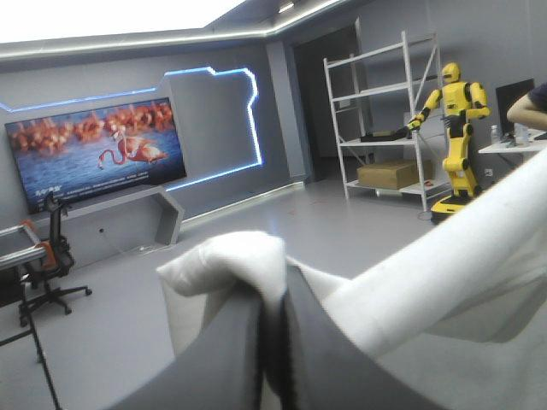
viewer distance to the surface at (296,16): 392 centimeters
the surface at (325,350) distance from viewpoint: 7 centimeters
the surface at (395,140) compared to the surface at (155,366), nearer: the surface at (155,366)
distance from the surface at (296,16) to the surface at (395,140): 147 centimeters
